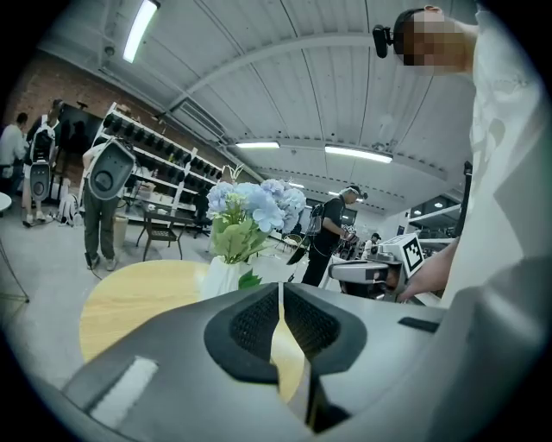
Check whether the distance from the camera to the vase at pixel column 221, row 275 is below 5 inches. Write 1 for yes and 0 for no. 0
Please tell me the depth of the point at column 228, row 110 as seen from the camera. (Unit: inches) 86.0 inches
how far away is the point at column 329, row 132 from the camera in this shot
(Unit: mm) 2111 millimeters
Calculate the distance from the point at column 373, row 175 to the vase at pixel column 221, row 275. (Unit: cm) 389.7 centimeters
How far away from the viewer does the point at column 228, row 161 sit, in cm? 406.0 centimeters
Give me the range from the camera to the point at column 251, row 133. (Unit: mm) 2921 millimeters
